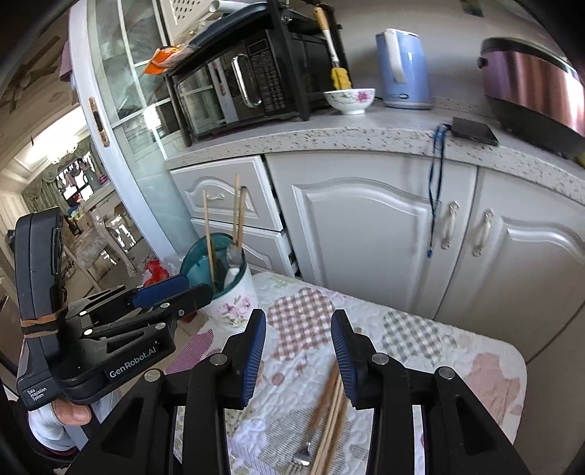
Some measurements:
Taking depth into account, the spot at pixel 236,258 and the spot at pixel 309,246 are 0.327 metres apart.
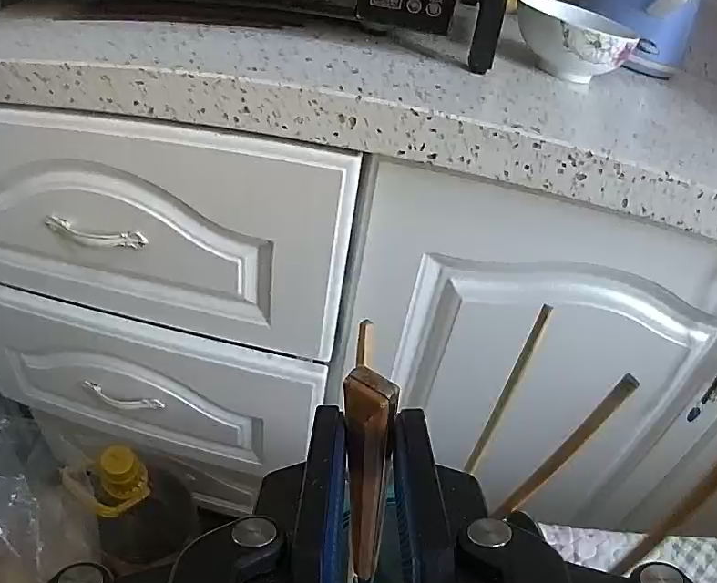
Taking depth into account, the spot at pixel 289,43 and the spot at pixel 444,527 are 0.438 metres apart.
